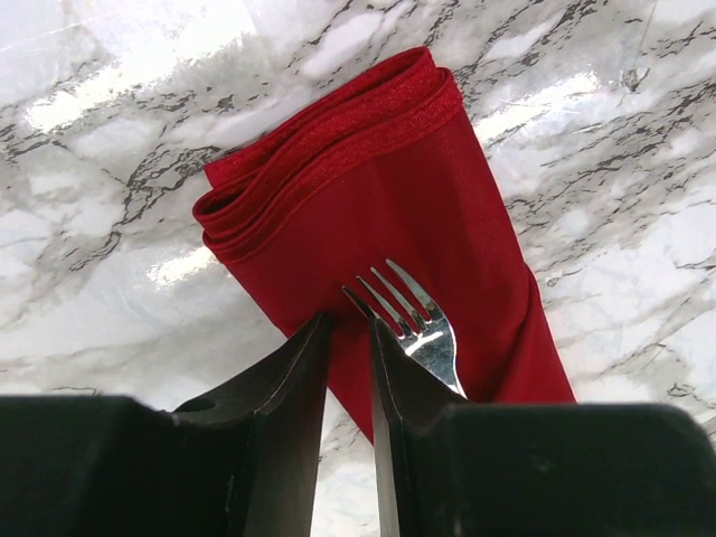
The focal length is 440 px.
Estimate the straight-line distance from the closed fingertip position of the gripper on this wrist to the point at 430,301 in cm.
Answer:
3.2

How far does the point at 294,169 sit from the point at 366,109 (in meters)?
0.026

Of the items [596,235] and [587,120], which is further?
[596,235]

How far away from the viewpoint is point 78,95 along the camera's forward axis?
113mm

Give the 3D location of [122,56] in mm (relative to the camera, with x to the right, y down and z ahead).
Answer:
(-61, -55, 110)

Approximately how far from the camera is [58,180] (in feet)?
0.404

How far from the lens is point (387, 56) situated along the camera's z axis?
4.65 inches

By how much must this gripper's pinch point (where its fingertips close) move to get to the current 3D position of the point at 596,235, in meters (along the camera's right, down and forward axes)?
(0.090, -0.032, 0.006)

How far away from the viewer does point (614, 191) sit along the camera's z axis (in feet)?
0.483

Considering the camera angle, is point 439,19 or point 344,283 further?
point 344,283

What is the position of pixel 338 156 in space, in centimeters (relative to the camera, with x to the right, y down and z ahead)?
(-0.6, -3.3, 12.5)

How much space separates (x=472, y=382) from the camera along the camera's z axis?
0.553 ft

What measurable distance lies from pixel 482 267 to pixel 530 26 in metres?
0.071

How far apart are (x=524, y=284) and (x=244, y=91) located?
0.354 ft

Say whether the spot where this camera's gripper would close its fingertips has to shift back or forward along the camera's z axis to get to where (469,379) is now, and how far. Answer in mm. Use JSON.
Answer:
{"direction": "forward", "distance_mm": 19}

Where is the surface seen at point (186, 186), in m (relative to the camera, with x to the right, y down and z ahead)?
(-0.051, -0.026, 0.129)

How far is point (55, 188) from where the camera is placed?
12.4cm

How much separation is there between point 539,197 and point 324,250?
0.240ft

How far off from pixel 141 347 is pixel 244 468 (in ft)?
0.351

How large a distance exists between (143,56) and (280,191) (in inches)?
1.89

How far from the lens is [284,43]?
0.113 metres

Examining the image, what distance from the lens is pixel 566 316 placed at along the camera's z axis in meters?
0.172

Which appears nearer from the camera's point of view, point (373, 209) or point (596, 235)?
point (373, 209)

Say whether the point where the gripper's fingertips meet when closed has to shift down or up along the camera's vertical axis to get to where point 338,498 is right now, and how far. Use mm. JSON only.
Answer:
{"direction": "down", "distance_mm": 90}

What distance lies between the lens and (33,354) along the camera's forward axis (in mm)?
150
